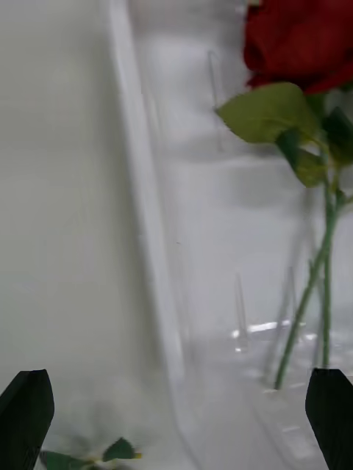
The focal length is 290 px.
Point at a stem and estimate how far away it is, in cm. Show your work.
Pixel: (326, 242)
Edges: (275, 388), (337, 208)
Apparent size = sqrt((337 - 275)^2 + (388 - 208)^2) = 190 px
Real size: about 16.7 cm
Depth = focal length * real size / apparent size = 290 * 16.7 / 190 = 25.5 cm
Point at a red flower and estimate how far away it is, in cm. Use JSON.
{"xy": [312, 46], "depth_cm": 16.5}
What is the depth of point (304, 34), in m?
0.164
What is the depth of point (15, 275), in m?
0.238
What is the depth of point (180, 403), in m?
0.229
